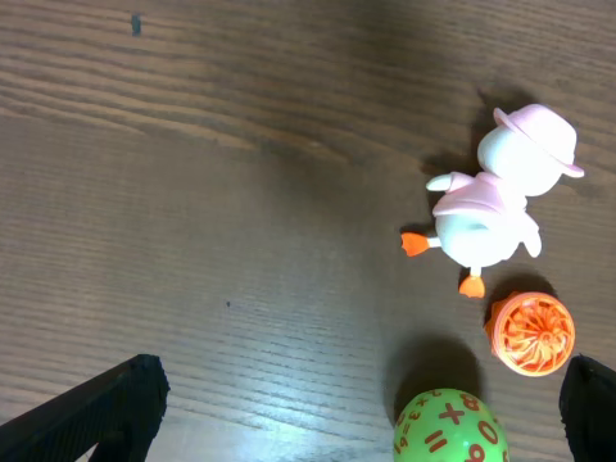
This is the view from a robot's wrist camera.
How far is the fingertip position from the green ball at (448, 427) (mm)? approximately 151 mm
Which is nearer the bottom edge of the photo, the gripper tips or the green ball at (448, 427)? the green ball at (448, 427)
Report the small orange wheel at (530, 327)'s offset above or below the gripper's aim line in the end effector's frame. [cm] down by 9 cm
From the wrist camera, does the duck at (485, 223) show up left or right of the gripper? right
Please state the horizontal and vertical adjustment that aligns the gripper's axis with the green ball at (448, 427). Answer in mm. right by 50 mm / down by 118 mm
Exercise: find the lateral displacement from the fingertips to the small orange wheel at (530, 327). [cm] right by 11 cm
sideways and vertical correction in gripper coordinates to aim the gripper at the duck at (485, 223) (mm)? right by 73 mm / down by 27 mm
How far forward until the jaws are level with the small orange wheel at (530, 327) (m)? approximately 0.13 m
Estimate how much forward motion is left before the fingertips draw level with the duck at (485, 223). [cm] approximately 14 cm
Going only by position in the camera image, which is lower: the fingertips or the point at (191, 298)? the fingertips
